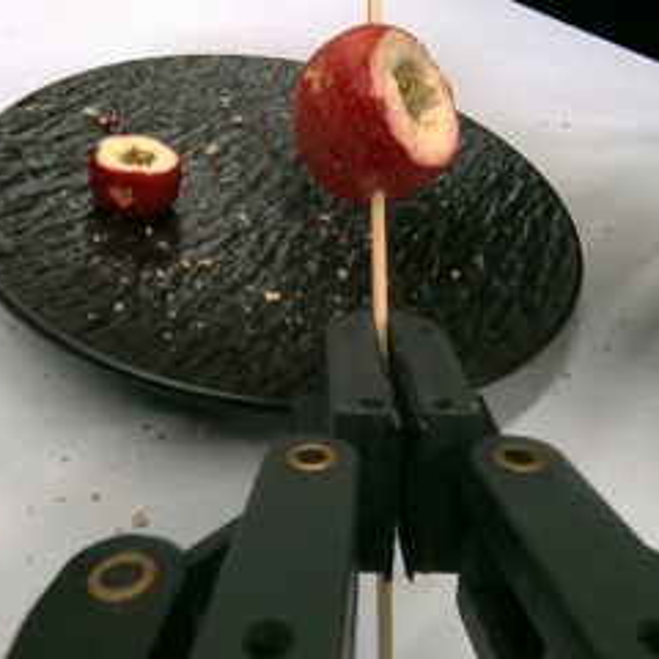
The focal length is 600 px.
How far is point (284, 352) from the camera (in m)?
0.159
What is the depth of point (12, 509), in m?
0.133
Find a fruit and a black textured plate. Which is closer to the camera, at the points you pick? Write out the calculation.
Fruit: at (135, 163), depth ≈ 20.0 cm
Black textured plate: at (190, 297), depth ≈ 17.3 cm
Compare the depths: 17.3 < 20.0
Answer: black textured plate
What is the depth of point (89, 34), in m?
0.328
